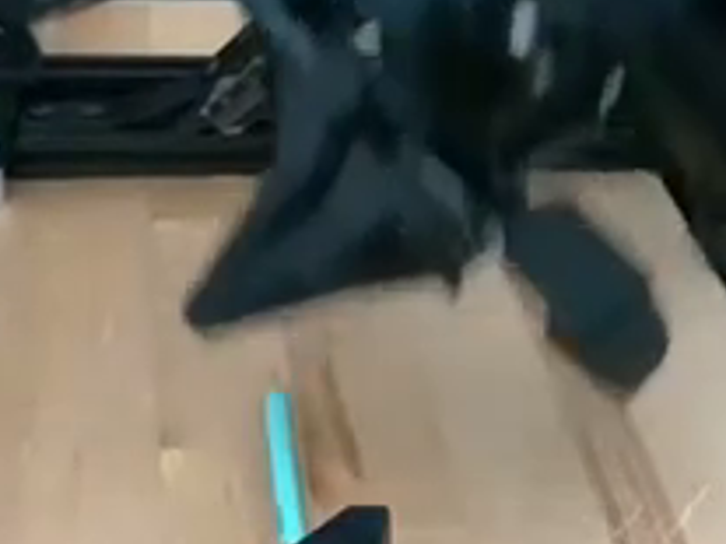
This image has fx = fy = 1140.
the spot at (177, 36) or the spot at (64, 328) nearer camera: The spot at (64, 328)
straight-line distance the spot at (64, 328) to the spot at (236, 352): 6.3 cm
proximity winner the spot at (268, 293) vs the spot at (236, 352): The spot at (268, 293)
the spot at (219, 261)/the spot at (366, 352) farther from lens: The spot at (366, 352)
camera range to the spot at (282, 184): 33.4 cm
